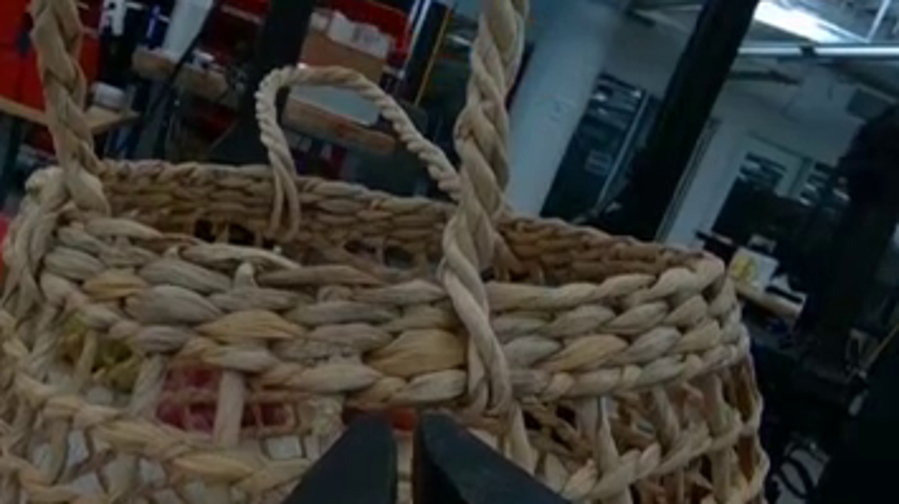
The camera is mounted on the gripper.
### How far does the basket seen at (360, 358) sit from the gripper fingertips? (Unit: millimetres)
55 millimetres, roughly.

